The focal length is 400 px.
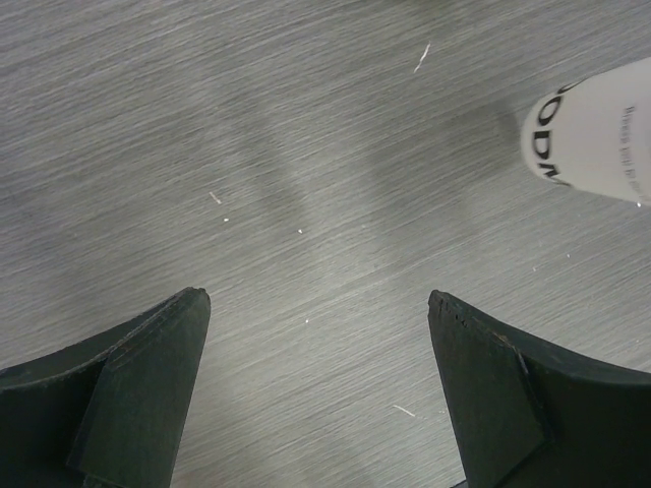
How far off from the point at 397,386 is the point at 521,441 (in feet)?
0.921

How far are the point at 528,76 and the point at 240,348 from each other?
1.031 feet

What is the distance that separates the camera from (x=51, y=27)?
0.827 ft

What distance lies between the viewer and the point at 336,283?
1.047ft

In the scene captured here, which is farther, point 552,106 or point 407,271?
point 407,271

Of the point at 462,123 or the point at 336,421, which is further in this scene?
the point at 336,421

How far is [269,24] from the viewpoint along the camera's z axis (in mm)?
274

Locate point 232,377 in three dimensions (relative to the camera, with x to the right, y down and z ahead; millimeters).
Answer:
(-75, 105, 319)

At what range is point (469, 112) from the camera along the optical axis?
0.311 meters

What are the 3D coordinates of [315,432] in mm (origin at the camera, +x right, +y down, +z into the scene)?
(-9, 160, 342)

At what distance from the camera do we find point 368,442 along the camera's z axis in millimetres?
353

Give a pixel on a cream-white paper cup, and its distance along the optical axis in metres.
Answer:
(601, 137), 0.201 metres

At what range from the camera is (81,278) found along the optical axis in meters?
0.285

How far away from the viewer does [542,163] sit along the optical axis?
0.251 metres

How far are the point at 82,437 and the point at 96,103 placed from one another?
0.258 m

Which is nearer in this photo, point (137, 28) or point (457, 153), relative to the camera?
point (137, 28)

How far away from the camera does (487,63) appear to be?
30.7cm

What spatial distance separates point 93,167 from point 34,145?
3.8 cm
